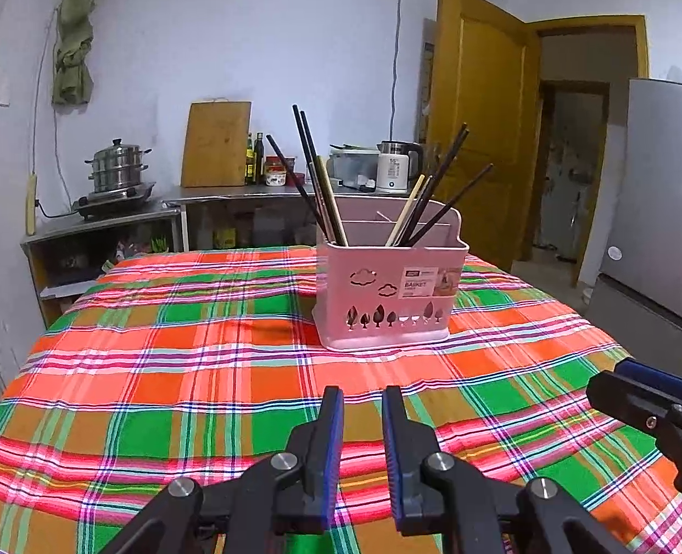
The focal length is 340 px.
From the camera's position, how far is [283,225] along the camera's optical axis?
1695 millimetres

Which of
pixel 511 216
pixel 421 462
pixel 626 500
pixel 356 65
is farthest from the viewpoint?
pixel 511 216

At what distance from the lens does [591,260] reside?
246.3 centimetres

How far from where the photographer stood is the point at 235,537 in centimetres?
4.9

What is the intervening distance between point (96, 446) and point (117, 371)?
0.311 feet

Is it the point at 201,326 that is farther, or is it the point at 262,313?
the point at 262,313

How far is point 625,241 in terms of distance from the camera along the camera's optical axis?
2.831 feet

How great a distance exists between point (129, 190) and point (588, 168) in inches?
169.03

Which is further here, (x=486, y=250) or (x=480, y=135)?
(x=486, y=250)

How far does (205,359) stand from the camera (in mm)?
300

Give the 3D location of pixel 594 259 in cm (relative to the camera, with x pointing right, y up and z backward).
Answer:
(228.0, 21.8, -242.5)

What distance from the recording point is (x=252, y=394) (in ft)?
0.86

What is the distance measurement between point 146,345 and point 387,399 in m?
0.30

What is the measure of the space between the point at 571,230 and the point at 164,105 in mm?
4200

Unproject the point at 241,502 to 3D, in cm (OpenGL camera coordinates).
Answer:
(-2.3, -4.8, -5.9)

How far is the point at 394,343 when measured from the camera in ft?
1.15

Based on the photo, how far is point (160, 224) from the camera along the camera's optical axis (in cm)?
121.9

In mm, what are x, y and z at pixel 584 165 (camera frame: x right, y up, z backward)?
(2855, 1426, -3110)

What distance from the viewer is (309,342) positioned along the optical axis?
0.35 m

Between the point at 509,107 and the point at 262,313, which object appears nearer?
the point at 262,313

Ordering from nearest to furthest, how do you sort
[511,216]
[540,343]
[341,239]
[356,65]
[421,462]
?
[421,462] → [341,239] → [540,343] → [356,65] → [511,216]

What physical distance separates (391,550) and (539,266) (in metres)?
3.60

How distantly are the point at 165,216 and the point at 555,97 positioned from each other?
148.07 inches
